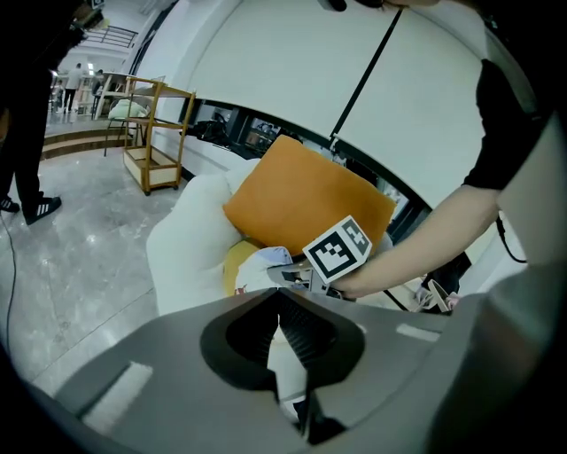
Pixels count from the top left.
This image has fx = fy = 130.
orange cushion (x, y) ... (x=306, y=199)
Euclidean the point at (x=318, y=191)–the white seat at (x=190, y=240) (cm) ... 40.5
